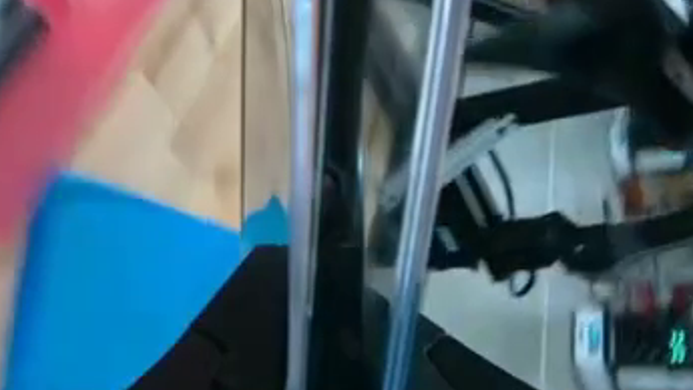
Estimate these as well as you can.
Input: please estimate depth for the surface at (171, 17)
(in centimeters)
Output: Maybe 40.8 centimeters.
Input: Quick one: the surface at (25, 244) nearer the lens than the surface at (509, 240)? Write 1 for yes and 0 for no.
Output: 1
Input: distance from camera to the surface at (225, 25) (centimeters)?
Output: 45.9 centimeters from the camera.
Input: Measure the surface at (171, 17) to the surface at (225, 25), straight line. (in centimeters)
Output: Best guess: 5.8 centimeters.
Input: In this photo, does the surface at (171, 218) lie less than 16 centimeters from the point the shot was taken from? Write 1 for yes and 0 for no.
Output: 0
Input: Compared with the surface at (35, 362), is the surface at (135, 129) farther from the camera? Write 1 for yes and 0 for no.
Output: 1
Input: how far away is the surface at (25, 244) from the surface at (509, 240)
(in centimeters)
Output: About 61.0 centimeters.
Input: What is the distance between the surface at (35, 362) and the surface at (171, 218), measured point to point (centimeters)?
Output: Estimated: 12.2 centimeters.
